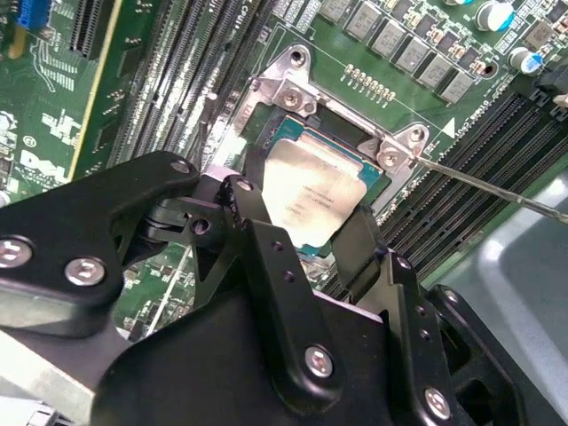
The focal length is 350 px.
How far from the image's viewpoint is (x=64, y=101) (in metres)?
0.143

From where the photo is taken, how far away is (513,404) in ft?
0.272

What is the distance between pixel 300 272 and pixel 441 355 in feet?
0.127

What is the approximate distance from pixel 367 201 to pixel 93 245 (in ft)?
0.394

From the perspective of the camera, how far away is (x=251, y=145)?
0.147m

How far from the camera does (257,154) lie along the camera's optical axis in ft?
0.451

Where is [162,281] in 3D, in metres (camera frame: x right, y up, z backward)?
(-0.067, -0.040, -0.196)

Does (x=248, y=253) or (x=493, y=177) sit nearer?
(x=248, y=253)

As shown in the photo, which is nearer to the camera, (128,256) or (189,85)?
(128,256)

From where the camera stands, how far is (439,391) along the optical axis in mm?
70

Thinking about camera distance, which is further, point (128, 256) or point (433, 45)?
point (433, 45)

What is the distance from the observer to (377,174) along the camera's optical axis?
5.70 inches

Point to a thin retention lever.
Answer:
[497, 188]

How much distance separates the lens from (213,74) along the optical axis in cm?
13.3

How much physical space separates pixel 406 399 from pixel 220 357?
0.036 metres

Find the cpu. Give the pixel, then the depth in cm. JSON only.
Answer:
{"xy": [311, 186], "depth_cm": 14.3}

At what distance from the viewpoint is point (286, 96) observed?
0.132m

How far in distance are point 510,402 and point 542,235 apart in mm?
95

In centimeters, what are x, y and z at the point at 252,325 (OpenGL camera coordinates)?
(-0.6, -2.3, -7.1)
